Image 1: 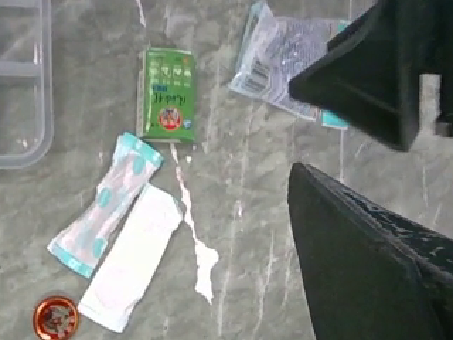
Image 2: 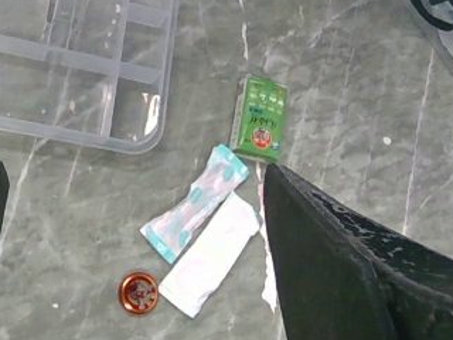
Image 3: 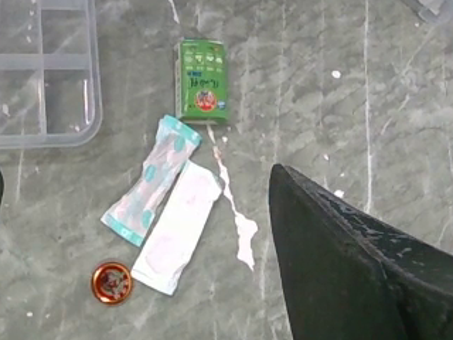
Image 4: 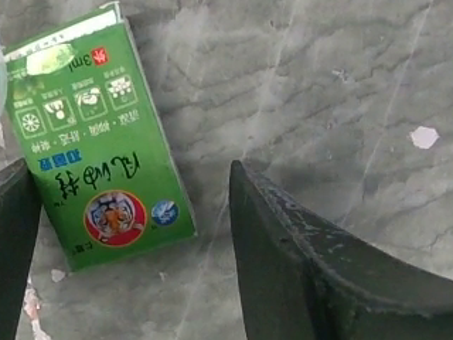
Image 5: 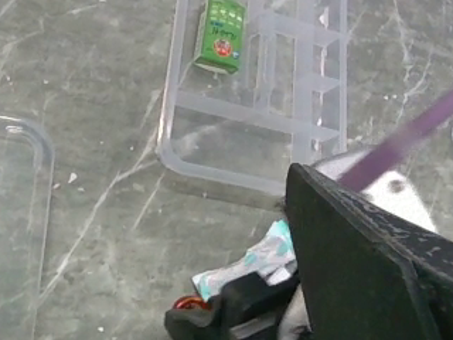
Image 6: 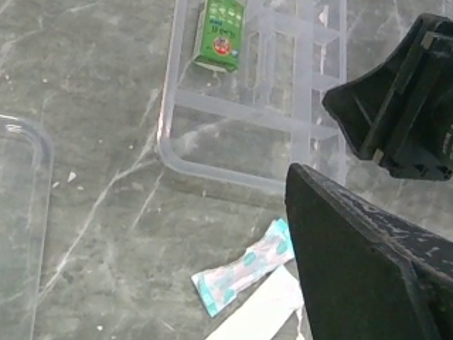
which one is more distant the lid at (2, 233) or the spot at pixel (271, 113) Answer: The spot at pixel (271, 113).
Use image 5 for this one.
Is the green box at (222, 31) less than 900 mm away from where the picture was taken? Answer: Yes.
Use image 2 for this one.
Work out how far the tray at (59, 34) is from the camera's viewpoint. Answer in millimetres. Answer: 373 mm.
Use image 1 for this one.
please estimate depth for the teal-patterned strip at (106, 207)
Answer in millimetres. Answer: 332 mm.
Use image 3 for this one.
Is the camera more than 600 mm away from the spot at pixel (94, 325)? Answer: No.
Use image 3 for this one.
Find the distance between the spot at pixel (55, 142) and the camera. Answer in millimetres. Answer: 356 mm.
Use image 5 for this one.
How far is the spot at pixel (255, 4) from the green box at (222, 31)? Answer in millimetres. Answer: 68 mm.
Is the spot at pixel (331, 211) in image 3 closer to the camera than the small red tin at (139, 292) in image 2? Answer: Yes.
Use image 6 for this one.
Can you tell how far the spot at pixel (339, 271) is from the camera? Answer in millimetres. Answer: 112 mm.
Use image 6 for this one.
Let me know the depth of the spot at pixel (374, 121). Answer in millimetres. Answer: 375 mm.
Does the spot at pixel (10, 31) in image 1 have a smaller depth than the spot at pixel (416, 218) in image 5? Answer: No.
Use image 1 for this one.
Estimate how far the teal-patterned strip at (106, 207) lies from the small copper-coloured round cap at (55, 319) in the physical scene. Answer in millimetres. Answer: 69 mm.
